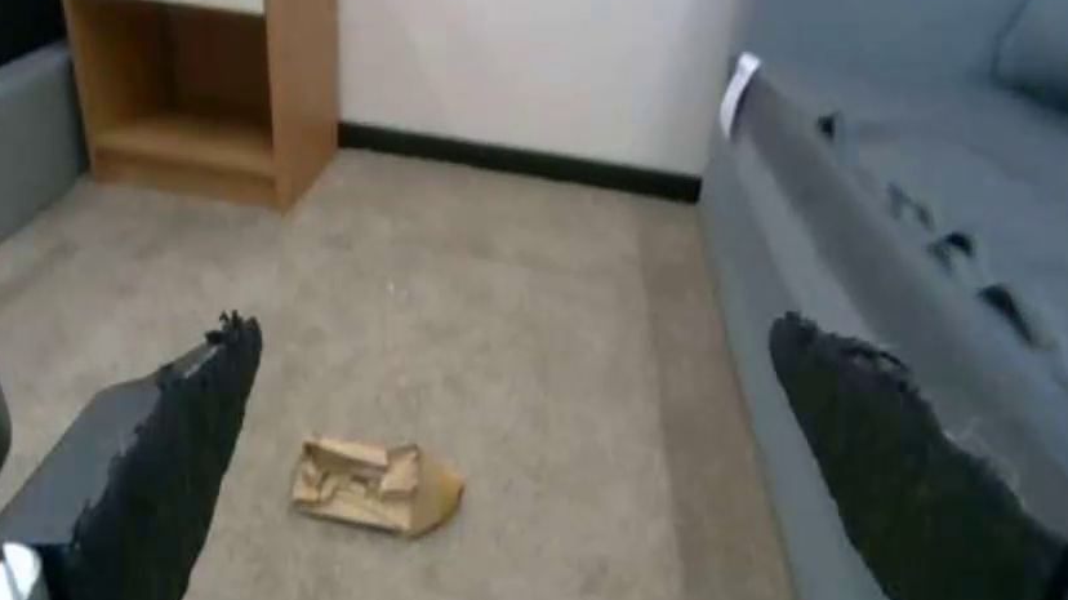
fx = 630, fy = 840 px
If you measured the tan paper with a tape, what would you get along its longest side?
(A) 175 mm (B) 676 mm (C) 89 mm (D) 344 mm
A
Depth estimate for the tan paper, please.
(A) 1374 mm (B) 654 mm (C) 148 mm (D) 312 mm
B
